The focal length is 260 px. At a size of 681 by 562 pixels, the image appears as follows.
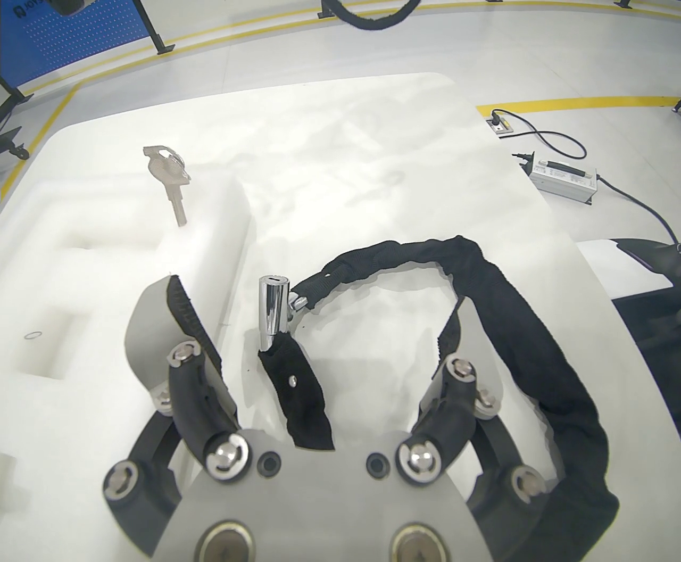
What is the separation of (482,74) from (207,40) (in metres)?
2.173

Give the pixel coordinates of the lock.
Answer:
(273,306)

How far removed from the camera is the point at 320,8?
1.990m

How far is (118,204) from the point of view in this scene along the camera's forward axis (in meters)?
0.205

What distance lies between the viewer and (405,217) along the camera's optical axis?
0.230 meters

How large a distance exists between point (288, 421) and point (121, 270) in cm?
15.9

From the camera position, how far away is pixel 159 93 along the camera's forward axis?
5.455 ft

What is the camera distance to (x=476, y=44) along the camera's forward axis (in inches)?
62.40

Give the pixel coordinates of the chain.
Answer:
(532,373)

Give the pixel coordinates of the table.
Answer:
(371, 159)

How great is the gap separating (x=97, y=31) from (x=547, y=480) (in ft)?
11.121

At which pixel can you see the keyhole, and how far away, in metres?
[273, 279], 0.157 metres

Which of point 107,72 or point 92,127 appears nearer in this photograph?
point 92,127

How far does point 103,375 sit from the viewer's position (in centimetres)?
14.3

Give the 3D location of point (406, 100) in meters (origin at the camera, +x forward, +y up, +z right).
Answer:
(0.319, 0.239, 0.105)

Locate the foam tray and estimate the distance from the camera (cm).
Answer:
(63, 223), 20.5 cm

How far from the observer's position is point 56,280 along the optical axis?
18.0cm

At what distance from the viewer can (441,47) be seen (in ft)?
5.211

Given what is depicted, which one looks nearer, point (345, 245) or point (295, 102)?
point (345, 245)

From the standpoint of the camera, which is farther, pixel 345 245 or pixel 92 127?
pixel 92 127

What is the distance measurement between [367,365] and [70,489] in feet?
0.581

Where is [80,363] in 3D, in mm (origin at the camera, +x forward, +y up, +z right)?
(148, -48, -152)
